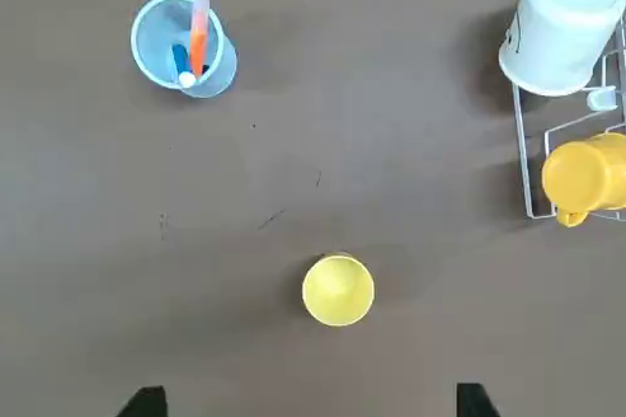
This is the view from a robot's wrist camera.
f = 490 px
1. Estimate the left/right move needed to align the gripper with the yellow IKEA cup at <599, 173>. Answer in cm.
23.1 cm right
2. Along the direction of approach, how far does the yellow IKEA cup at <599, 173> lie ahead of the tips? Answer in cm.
Approx. 28.0 cm
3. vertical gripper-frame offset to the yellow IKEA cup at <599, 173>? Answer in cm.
5.9 cm up
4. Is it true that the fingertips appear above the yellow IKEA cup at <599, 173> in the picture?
No
